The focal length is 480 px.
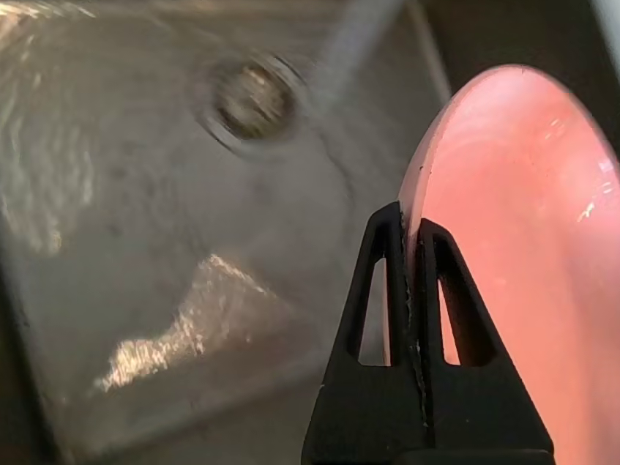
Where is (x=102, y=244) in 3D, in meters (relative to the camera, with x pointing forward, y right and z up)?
(0.422, -0.174, -0.010)

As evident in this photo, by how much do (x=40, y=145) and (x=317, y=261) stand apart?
0.260 m

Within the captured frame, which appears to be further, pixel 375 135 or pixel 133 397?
pixel 375 135

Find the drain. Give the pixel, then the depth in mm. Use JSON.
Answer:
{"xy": [248, 103], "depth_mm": 495}

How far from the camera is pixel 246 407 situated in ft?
1.429

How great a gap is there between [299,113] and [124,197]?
195mm

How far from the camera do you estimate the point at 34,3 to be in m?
0.431

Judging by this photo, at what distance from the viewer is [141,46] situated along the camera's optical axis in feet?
1.527

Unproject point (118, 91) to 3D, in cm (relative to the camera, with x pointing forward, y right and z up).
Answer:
(45.1, -17.0, 12.7)

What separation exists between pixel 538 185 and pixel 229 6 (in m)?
0.403

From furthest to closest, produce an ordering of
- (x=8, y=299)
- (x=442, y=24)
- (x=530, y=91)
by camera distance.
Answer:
1. (x=442, y=24)
2. (x=8, y=299)
3. (x=530, y=91)

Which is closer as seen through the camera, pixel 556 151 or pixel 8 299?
pixel 556 151

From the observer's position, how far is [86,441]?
390 millimetres

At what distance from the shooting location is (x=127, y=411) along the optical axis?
405 millimetres

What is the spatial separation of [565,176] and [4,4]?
1.491ft

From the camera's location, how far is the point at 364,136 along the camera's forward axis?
0.538m

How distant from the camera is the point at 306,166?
0.505 metres

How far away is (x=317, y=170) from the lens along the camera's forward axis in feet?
1.667
